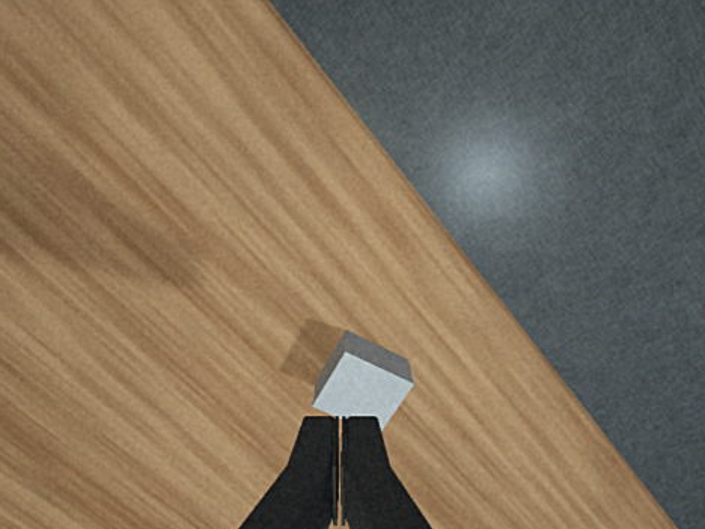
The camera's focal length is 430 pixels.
distance from camera to the block seen at [362, 380]:
0.176 m
distance from camera to pixel [558, 2]:
0.946 m
pixel [589, 351]/pixel [36, 489] farther from lens:
pixel [589, 351]
pixel [348, 3] z distance from camera:
0.945 m
the block seen at [362, 380] ↔ pixel [589, 351] distance:
1.264 m
